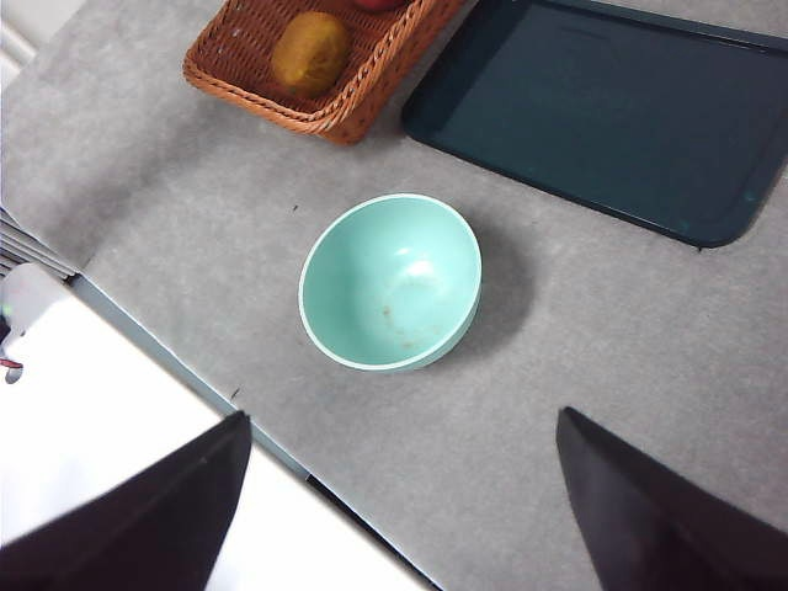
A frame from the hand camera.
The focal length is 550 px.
To push the dark tray near [647, 117] aside, should the gripper travel along the left or right part of the frame? Answer: right
Which half, bottom or top, does the dark tray near [647, 117] occupy after the frame is given a three-quarter turn clockwise? Answer: top
